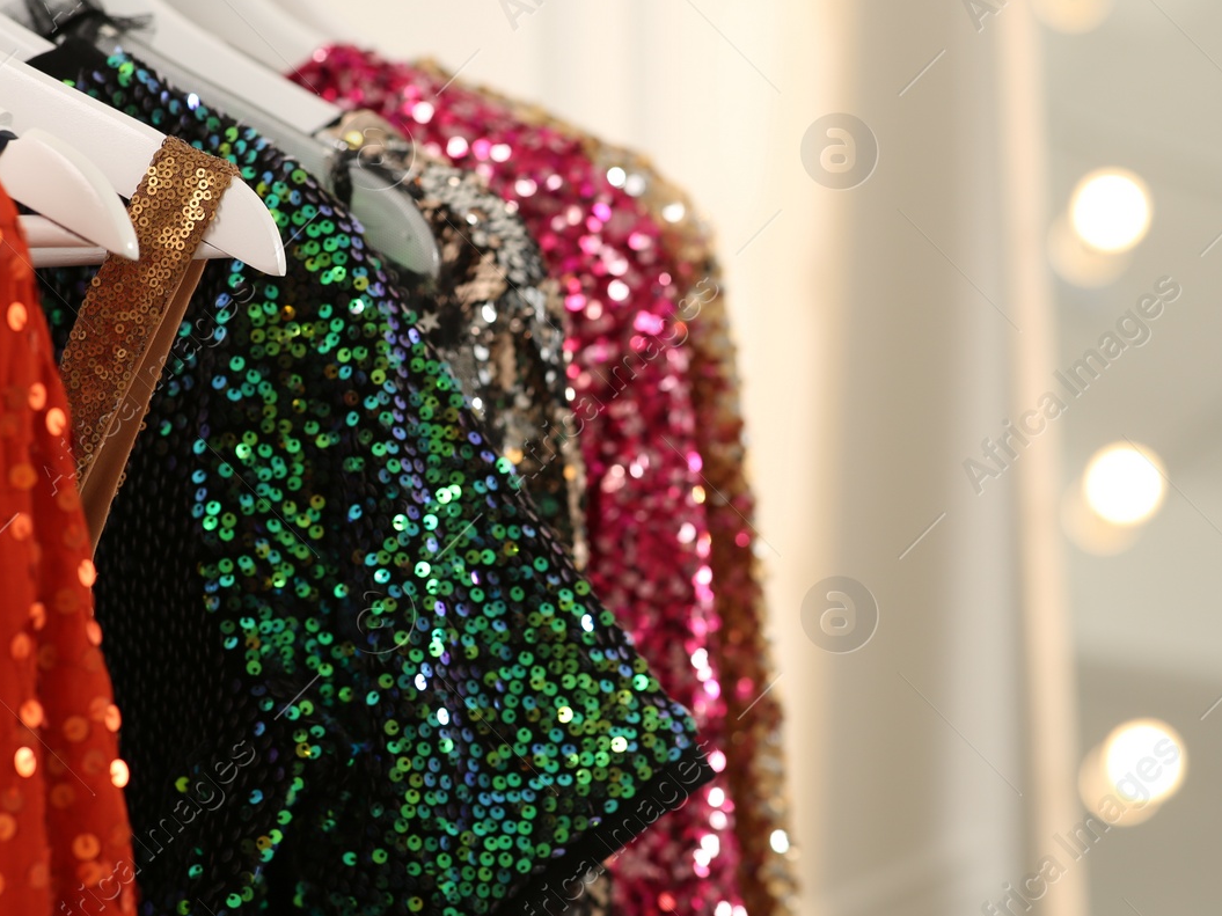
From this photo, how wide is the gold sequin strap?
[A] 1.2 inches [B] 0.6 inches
A

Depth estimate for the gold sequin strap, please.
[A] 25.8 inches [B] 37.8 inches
A

